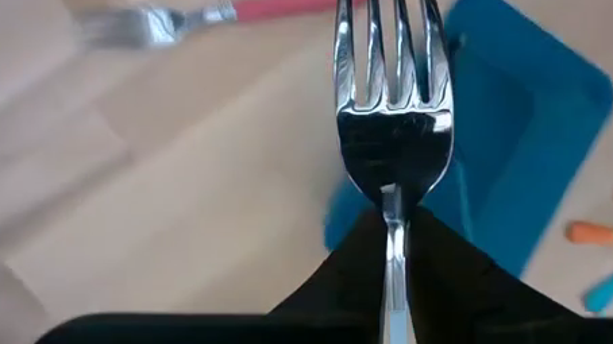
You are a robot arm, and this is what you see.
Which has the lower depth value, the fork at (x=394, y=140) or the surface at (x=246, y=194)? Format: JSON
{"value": "fork at (x=394, y=140)"}
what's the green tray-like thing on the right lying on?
the tray-like thing on the right is actually blue, and it's lying on a pale beige surface.
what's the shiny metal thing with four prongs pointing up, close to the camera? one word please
fork
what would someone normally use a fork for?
it's normally used for picking up and eating food.
